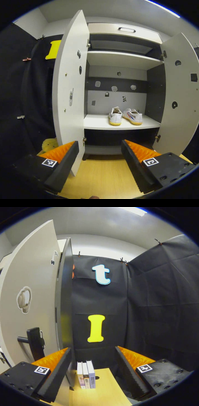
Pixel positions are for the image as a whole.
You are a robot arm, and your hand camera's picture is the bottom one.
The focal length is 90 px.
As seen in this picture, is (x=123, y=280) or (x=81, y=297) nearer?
(x=81, y=297)

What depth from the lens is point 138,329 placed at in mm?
742

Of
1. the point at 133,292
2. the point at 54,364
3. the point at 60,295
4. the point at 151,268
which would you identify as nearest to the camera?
the point at 54,364

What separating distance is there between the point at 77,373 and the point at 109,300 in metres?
0.733

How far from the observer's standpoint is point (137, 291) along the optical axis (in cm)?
79.1

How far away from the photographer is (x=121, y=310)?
2.885 feet

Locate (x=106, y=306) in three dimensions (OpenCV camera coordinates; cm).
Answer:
(6.4, -0.5, 83.2)

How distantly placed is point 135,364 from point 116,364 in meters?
1.041

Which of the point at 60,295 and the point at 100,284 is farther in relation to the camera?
the point at 100,284

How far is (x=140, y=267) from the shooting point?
740mm

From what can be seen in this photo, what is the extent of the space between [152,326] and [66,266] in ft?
2.470

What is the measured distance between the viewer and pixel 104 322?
808 millimetres

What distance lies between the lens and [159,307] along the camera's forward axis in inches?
21.94

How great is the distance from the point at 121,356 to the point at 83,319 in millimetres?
668

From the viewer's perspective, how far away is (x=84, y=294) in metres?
0.781

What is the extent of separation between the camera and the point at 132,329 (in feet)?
2.678

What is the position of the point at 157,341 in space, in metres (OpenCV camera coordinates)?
(0.467, 0.304, 0.524)
